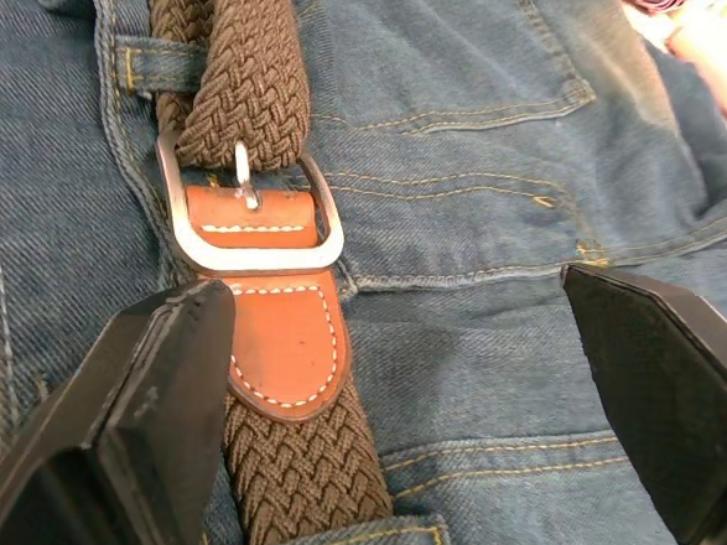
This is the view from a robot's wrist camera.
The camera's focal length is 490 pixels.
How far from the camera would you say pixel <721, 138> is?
0.329 meters.
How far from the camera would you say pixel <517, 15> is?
0.288 meters.
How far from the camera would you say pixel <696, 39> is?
0.446 meters.
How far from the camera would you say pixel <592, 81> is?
0.288 meters.
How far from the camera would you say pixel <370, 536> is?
0.097 meters.
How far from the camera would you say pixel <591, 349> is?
0.092 meters.
